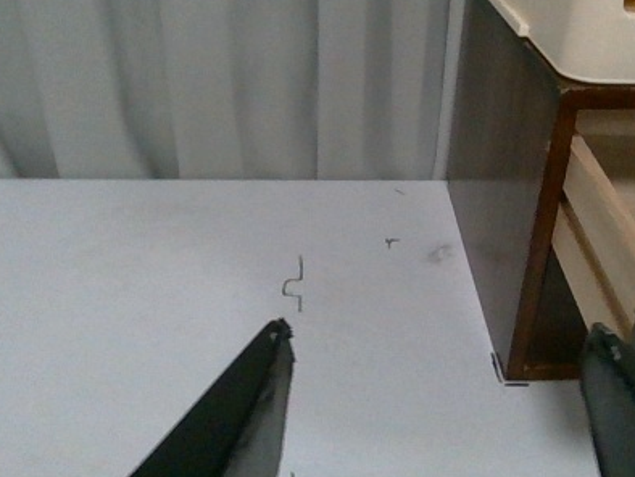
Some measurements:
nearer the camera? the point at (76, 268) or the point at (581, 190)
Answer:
the point at (581, 190)
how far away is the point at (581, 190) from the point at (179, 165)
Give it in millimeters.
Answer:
447 millimeters
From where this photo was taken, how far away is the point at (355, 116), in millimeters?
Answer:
627 millimeters
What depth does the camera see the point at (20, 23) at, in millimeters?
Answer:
583 millimeters
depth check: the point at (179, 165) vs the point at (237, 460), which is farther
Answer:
the point at (179, 165)
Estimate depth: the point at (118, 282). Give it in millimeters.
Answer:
543 millimeters
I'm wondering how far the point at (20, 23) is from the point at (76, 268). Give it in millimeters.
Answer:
229 millimeters
